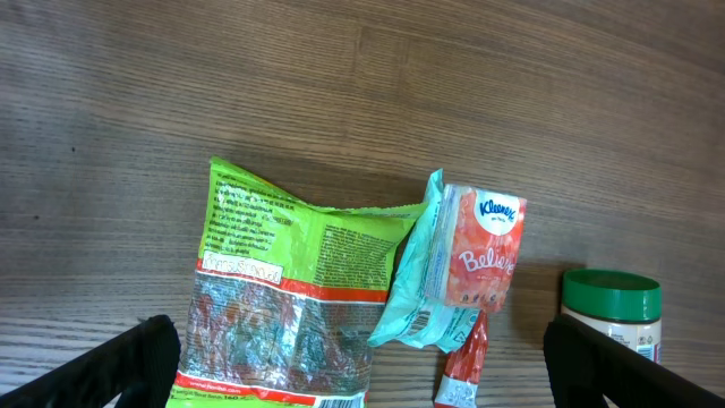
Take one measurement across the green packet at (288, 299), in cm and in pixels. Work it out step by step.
Real size ≈ 12.1 cm
Endpoints: (194, 282), (379, 316)
Size in the image = √((379 − 194)² + (316 − 282)²) = 188 px
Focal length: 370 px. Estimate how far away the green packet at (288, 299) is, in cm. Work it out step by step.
Depth = focal length × real size ÷ size in the image = 370 × 12.1 ÷ 188 = 23.8 cm
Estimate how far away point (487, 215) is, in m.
0.22
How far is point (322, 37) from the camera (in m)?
0.26
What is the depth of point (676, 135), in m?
0.35
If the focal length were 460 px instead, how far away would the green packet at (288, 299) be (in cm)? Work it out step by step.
Depth = focal length × real size ÷ size in the image = 460 × 12.1 ÷ 188 = 29.6 cm
